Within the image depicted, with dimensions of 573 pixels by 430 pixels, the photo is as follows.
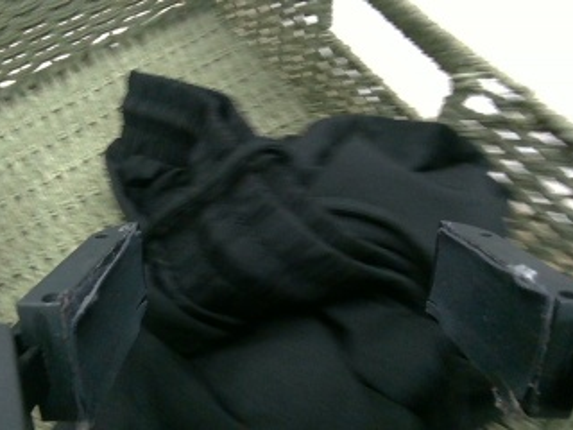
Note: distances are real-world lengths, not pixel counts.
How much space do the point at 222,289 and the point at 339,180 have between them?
78 mm

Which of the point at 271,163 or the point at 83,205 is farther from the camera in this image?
the point at 83,205

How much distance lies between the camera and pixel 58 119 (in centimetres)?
26.4

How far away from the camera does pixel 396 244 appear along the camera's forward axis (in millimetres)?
178

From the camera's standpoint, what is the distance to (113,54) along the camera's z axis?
0.29m

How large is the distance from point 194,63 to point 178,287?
0.20m

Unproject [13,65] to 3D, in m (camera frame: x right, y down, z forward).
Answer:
(-0.192, -0.105, 0.258)

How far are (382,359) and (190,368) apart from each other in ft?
0.28

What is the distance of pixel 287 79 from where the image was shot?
292 millimetres

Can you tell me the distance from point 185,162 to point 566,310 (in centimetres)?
19.0

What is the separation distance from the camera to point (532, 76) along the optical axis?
33.1 centimetres

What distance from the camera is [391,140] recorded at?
21.2cm

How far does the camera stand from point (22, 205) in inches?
9.21

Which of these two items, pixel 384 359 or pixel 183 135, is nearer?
pixel 384 359

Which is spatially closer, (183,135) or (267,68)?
(183,135)

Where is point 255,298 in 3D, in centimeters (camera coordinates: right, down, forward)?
(-1.4, 3.6, 17.0)

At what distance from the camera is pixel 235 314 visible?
0.575ft

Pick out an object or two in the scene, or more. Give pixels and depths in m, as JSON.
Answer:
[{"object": "black garment", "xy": [282, 296], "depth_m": 0.170}]
